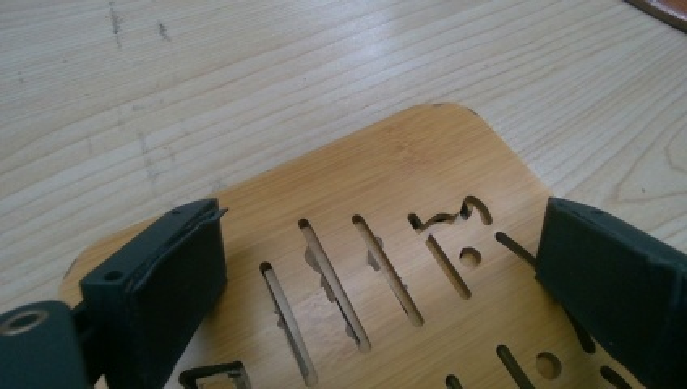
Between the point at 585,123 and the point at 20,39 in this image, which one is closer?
the point at 585,123

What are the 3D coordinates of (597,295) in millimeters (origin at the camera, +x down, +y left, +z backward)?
(20, -50, -70)

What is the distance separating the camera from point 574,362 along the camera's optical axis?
0.086m

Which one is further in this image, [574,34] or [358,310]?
[574,34]

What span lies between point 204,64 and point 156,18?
4.7cm

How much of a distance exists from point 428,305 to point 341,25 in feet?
0.446

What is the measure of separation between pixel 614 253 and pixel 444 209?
4.8 centimetres

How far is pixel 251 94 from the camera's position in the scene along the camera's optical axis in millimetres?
146

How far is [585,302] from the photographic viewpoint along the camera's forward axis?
0.239 feet

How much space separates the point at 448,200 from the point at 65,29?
19.7 centimetres

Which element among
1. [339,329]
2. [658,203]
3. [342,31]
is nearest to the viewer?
[339,329]

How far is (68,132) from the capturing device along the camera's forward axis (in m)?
0.137

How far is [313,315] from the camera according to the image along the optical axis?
0.306 feet

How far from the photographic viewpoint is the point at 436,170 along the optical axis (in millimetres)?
115

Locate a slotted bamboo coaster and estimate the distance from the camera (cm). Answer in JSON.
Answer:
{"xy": [389, 183], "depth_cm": 11.3}

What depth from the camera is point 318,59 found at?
156 millimetres

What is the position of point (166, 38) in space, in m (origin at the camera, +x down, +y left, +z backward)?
(-0.075, 0.085, -0.166)

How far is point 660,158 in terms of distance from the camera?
126mm
